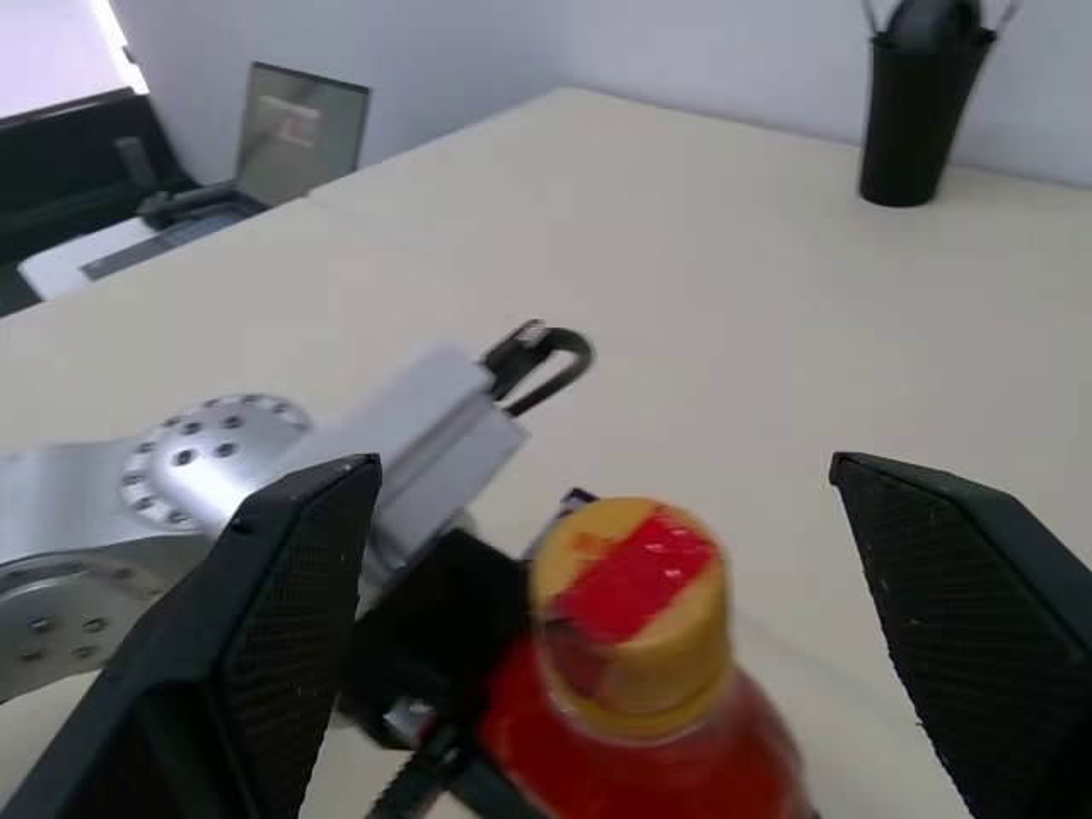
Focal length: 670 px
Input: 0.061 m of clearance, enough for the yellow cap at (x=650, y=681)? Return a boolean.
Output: true
